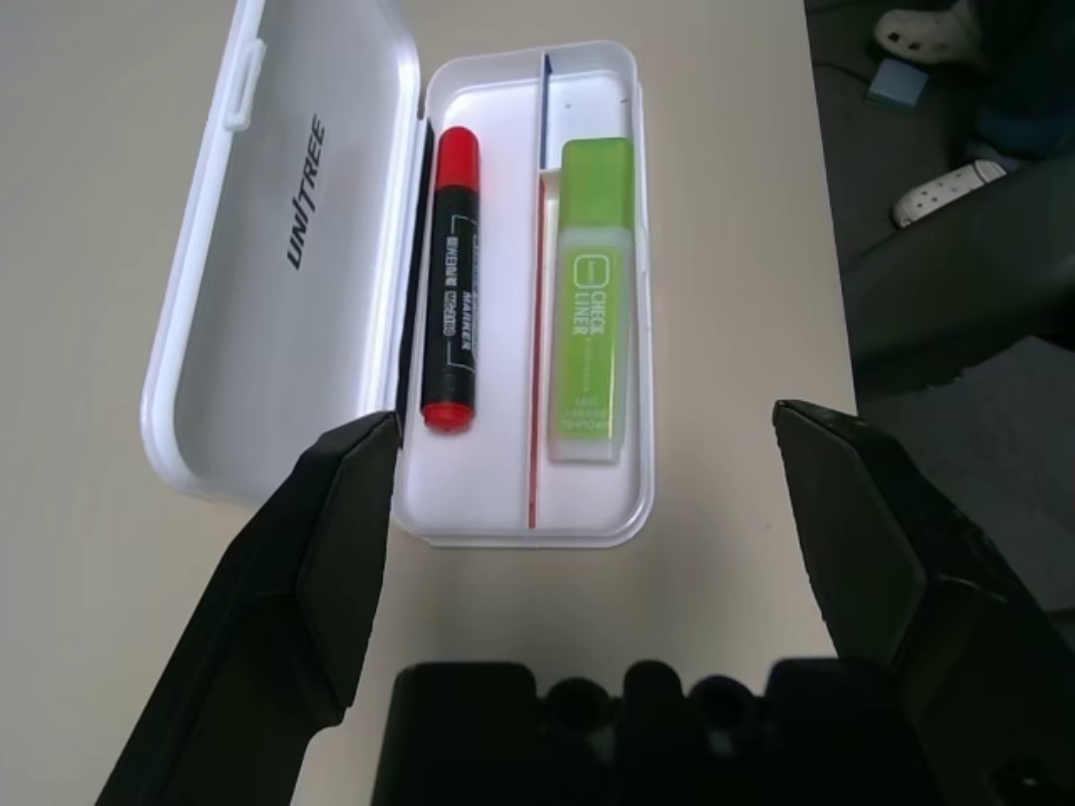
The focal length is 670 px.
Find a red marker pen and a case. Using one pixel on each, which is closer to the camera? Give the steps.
Red marker pen: pixel (449, 368), depth ≈ 22.5 cm
Case: pixel (296, 284), depth ≈ 19.5 cm
Depths: 19.5 < 22.5
Closer to the camera: case
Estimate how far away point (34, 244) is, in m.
0.295
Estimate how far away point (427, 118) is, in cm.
26.9
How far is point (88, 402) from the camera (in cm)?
26.0
